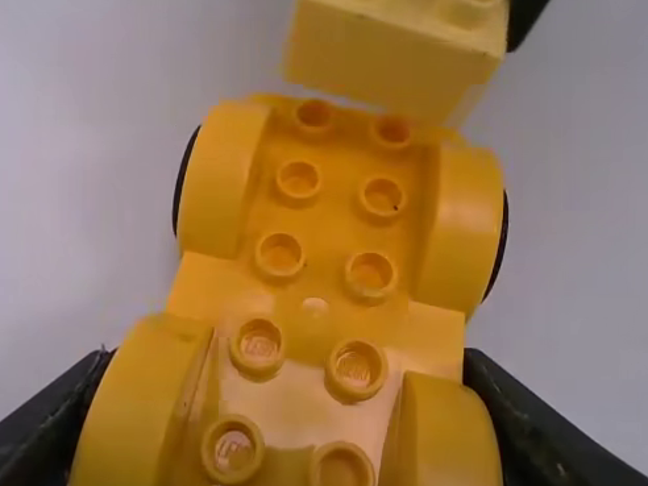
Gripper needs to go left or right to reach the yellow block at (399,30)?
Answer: right
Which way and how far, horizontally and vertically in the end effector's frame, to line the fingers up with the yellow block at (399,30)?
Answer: right 0.018 m, up 0.061 m
